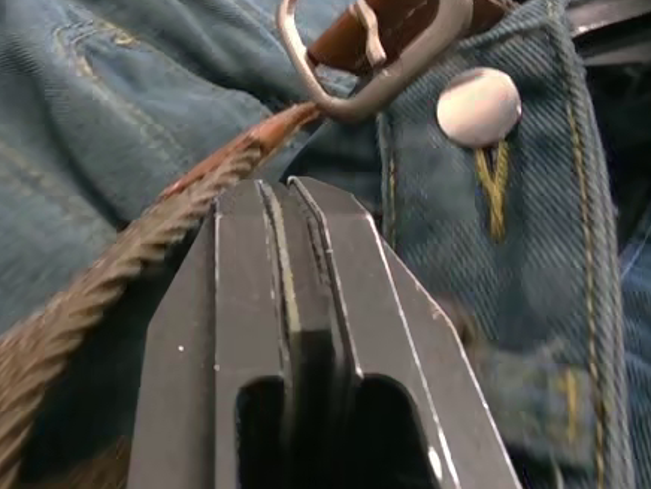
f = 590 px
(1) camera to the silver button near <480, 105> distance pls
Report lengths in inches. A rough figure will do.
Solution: 4 in
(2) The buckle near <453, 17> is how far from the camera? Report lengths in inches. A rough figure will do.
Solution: 4 in
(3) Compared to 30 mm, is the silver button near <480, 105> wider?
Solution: no
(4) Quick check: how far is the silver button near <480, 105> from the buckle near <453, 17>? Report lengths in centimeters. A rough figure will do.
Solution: 2 cm
